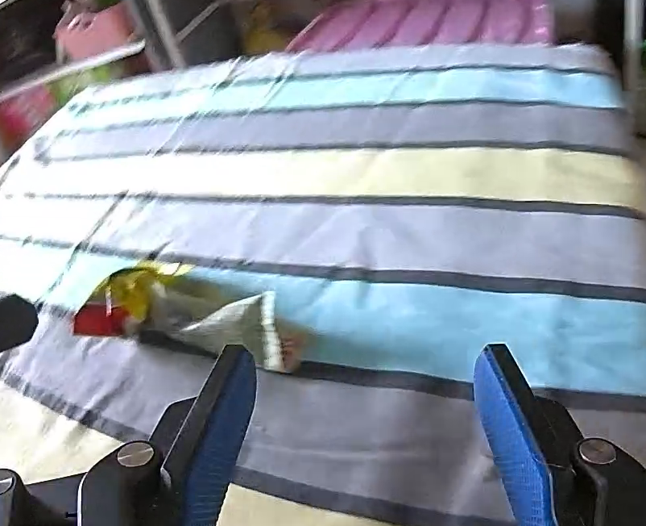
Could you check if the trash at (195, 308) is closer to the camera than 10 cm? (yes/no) no
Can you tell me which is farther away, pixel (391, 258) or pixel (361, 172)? pixel (361, 172)
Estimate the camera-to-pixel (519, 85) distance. 30.4 cm
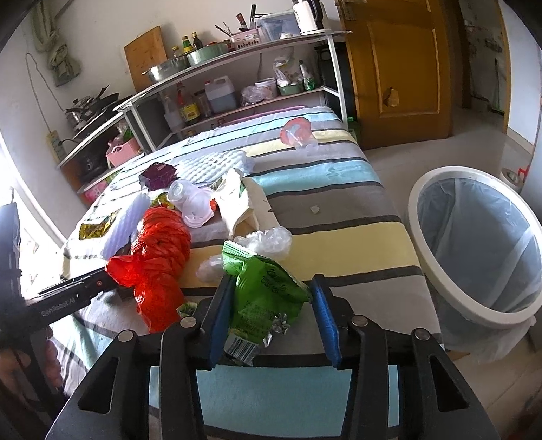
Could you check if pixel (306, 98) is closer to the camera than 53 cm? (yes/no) no
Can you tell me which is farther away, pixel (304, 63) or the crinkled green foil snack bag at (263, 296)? pixel (304, 63)
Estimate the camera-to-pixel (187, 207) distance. 21.2 cm
